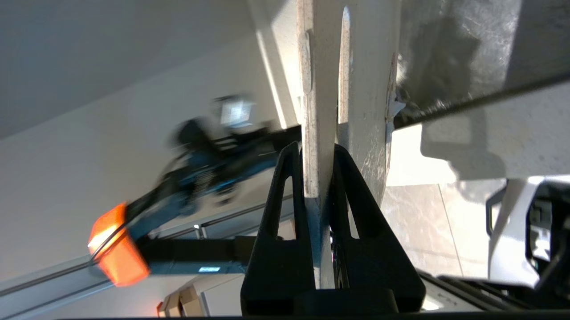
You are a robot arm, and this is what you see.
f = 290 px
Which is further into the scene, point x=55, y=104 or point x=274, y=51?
point x=274, y=51
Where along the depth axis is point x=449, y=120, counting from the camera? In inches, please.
16.9 inches
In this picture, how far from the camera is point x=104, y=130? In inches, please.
25.3 inches
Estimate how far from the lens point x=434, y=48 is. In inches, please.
17.3 inches
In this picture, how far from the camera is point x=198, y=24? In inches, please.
30.6 inches
